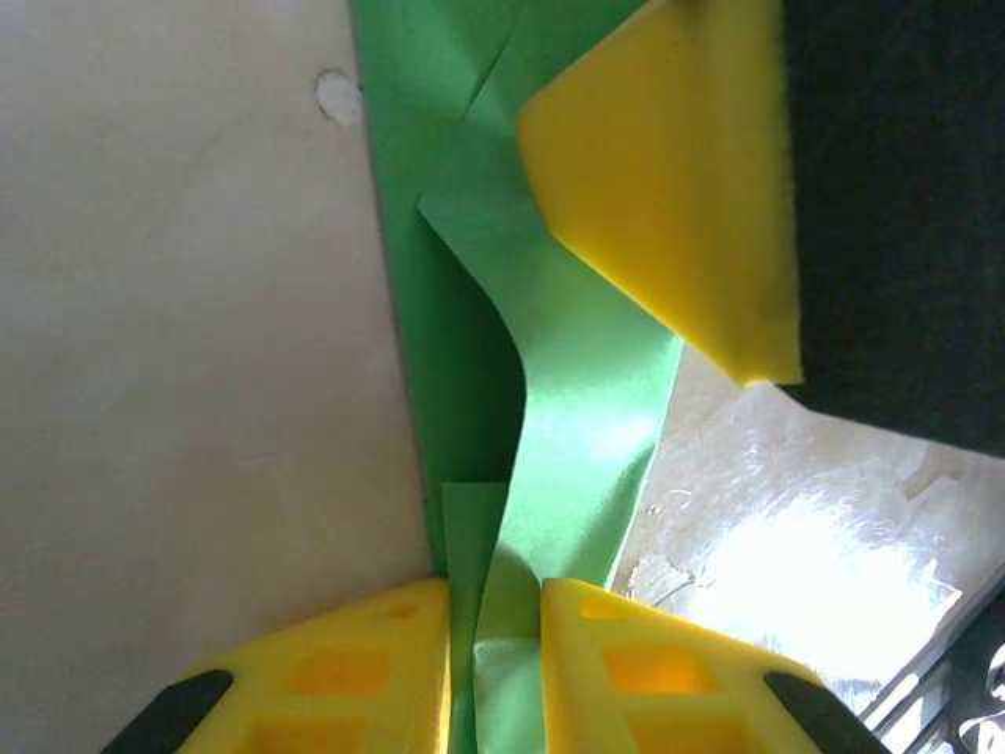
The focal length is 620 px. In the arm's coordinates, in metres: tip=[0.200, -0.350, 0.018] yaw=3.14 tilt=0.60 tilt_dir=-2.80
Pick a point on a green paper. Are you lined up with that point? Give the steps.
Green paper: at (599, 360)
Where the gripper would land if lowered straight down: (497, 607)
Gap right in the picture ≈ 0.014 m
Gap up in the picture ≈ 0.038 m
Picture right, in the arm's axes = (cos(yaw), sin(yaw)) = (cos(3.14), sin(3.14)) = (-1.000, 0.002)
Picture up, in the arm's axes = (-sin(yaw), cos(yaw)) = (-0.002, -1.000)
Move = gap right × picture right + gap up × picture up = 0.014 × (-1.000, 0.002) + 0.038 × (-0.002, -1.000) = (-0.014, -0.038) m
New position = tip + move = (0.200, -0.350) + (-0.014, -0.038) = (0.186, -0.388) m
Length of the move = √((-0.014)² + (-0.038)²) = 0.040 m
Lined up (within 0.02 m)? 0.040 ≥ 0.02, so no
